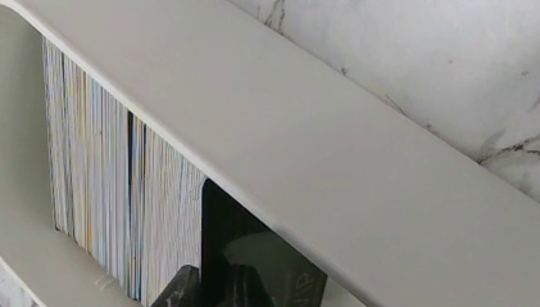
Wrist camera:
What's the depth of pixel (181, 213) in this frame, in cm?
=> 16.3
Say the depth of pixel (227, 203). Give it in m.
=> 0.131
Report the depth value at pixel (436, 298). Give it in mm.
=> 108
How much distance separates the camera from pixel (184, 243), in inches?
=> 6.6
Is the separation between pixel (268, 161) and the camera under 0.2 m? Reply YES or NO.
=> YES
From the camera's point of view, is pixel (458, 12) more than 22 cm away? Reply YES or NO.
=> NO
